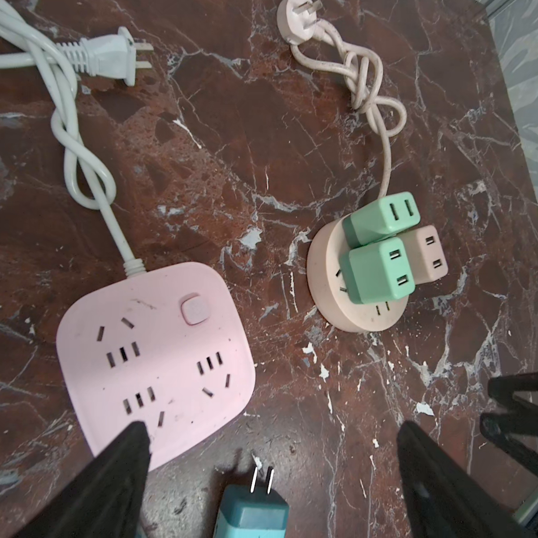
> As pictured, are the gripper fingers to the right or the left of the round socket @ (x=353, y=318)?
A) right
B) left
B
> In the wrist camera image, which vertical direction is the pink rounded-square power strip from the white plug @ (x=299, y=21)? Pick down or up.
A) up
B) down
B
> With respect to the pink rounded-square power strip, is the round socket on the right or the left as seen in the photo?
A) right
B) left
A
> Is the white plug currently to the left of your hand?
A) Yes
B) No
B
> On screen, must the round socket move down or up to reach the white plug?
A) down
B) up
B
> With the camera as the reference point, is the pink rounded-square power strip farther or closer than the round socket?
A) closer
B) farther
A
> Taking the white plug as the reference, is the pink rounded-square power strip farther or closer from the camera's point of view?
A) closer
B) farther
A
